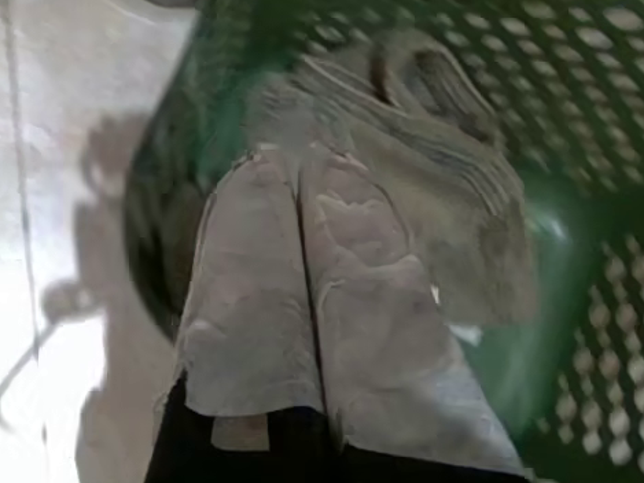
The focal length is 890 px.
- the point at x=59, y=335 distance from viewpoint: 641 mm.
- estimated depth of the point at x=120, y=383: 649 mm.
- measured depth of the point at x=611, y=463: 603 mm.
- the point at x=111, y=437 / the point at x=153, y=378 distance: 51 mm.
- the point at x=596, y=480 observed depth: 603 mm.
